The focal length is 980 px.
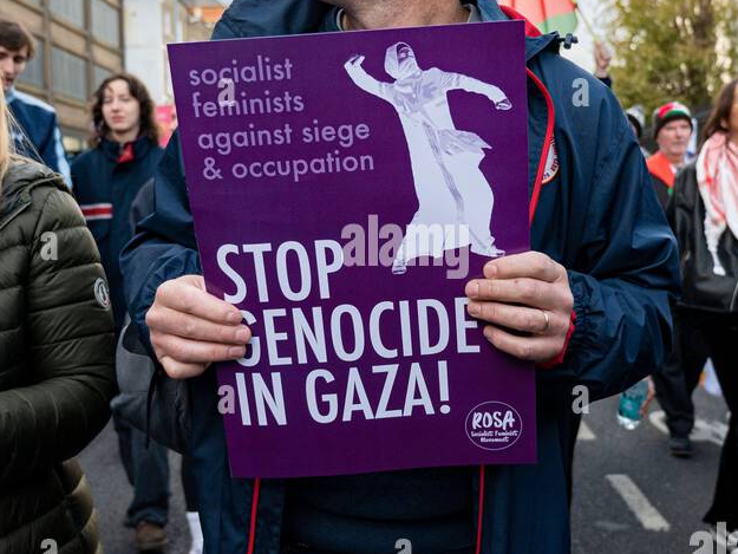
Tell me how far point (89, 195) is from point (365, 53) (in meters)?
4.37

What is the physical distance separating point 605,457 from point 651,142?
1463cm

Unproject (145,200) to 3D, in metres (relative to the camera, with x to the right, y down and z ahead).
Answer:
(-0.43, -0.15, 1.93)

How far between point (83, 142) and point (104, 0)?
9.23 metres

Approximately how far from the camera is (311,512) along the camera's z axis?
159cm

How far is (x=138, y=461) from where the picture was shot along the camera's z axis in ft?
15.5

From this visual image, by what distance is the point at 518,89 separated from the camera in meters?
1.36

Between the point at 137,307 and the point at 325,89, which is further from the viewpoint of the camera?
the point at 137,307

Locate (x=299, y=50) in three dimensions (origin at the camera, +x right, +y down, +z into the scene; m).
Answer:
(-0.09, -0.30, 1.34)

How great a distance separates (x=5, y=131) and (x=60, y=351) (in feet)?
1.48

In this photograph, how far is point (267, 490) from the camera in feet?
5.04

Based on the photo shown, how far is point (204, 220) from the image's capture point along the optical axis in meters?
1.38

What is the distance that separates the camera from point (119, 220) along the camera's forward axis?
5.29 m

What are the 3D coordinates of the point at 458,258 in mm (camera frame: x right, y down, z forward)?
(127, -26, 1379)

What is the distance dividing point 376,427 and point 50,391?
69 centimetres

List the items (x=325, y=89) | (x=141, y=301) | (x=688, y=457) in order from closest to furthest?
(x=325, y=89)
(x=141, y=301)
(x=688, y=457)

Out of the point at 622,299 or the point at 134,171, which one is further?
the point at 134,171

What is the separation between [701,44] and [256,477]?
1045 inches

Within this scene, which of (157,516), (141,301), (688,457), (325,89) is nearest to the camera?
(325,89)

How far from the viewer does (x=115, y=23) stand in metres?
53.4

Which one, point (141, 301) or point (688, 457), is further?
point (688, 457)

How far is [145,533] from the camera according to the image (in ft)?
15.1

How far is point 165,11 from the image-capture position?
64.7 m
